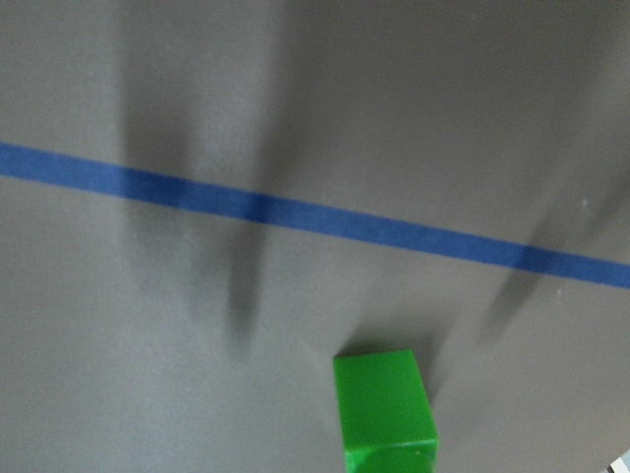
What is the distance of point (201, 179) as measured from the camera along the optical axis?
125 mm

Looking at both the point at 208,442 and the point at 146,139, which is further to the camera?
the point at 208,442

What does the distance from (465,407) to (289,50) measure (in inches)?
6.77

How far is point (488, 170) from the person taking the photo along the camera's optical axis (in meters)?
0.13

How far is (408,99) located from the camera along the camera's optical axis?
0.379 feet

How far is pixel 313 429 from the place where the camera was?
0.677 feet

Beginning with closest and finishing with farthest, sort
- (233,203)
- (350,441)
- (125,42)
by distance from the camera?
(125,42) < (233,203) < (350,441)

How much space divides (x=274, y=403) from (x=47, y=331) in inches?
3.57

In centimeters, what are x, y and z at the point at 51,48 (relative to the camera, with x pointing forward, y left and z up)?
(10.2, 5.9, 4.2)

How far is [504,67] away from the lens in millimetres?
112

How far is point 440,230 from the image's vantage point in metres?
0.14

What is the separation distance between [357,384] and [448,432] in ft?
0.26

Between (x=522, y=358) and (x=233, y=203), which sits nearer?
(x=233, y=203)

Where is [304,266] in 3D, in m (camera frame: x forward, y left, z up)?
(0.147, 0.004, -0.010)

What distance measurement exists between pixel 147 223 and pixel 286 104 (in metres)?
0.05

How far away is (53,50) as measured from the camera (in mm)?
102

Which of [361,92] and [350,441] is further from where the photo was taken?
[350,441]

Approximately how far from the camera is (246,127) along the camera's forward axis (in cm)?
11.7

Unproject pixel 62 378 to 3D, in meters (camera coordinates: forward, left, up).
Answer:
(0.172, 0.096, -0.054)

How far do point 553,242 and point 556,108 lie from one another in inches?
1.89

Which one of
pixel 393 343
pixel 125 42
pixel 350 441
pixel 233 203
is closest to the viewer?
pixel 125 42

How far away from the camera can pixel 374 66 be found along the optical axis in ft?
0.36

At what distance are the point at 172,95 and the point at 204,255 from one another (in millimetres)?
51
